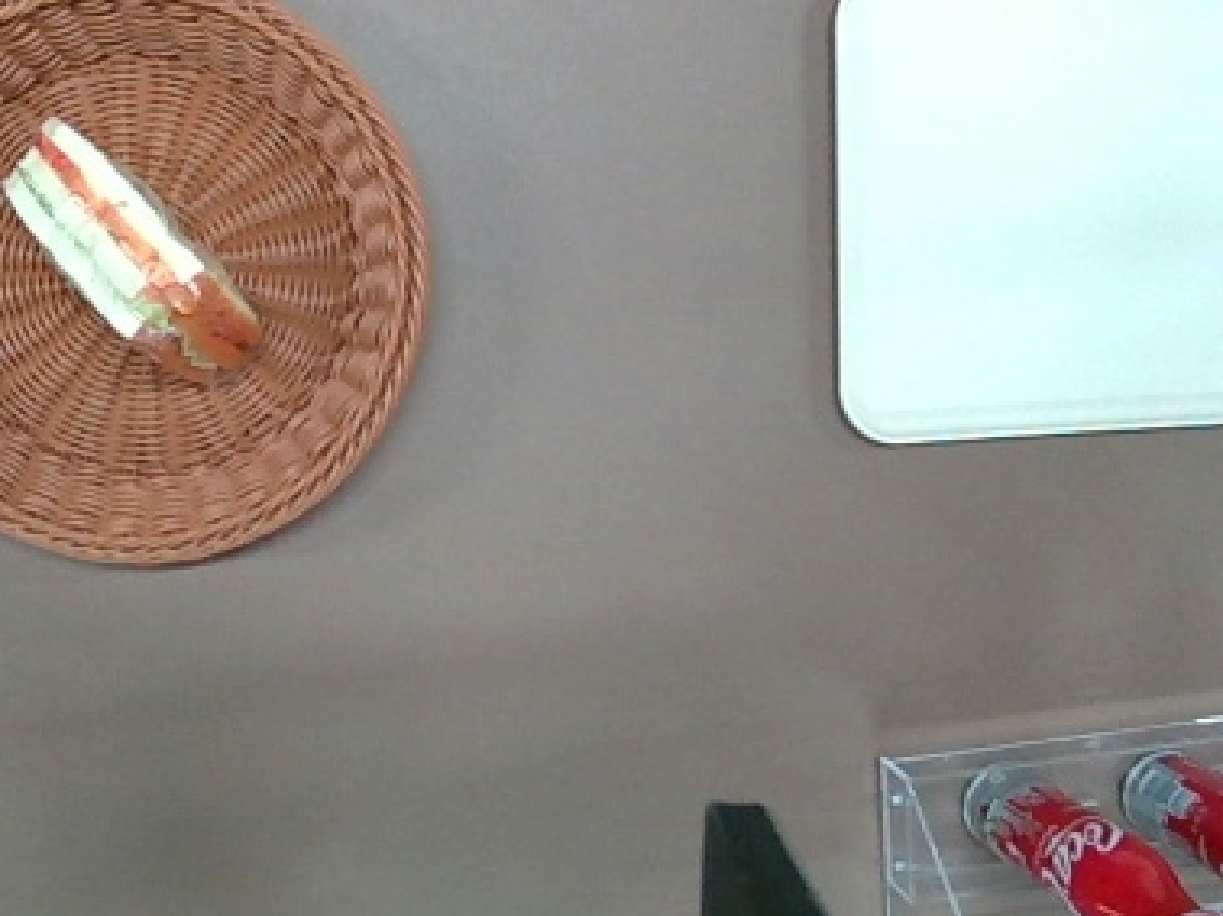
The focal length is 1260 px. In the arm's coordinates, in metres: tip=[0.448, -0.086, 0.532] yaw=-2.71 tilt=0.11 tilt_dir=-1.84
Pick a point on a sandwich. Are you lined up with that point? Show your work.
Sandwich: at (131, 241)
Spot straight below the gripper: (341, 450)
Gap right in the picture ≈ -0.095 m
Gap up in the picture ≈ 0.102 m
Picture right, in the arm's axes = (cos(yaw), sin(yaw)) = (cos(-2.71), sin(-2.71)) = (-0.908, -0.418)
Picture up, in the arm's axes = (-sin(yaw), cos(yaw)) = (0.418, -0.908)
Move = gap right × picture right + gap up × picture up = -0.095 × (-0.908, -0.418) + 0.102 × (0.418, -0.908) = (0.129, -0.053) m
New position = tip + move = (0.448, -0.086) + (0.129, -0.053) = (0.577, -0.139) m
Distance to move = √(0.129² + (-0.053)²) = 0.139 m
Lined up (within 0.02 m)? 0.139 ≥ 0.02, so no
